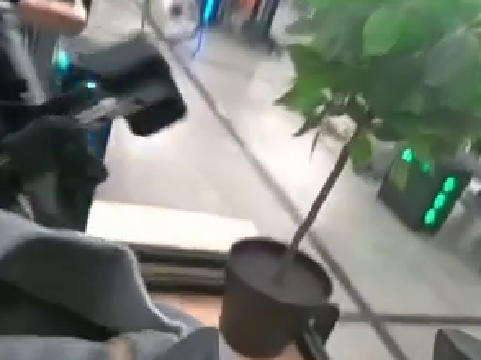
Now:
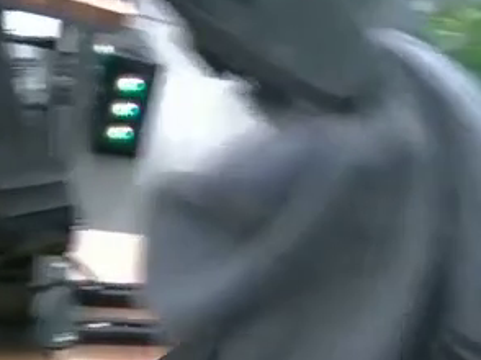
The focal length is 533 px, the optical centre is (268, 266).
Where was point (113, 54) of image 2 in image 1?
[73, 64]
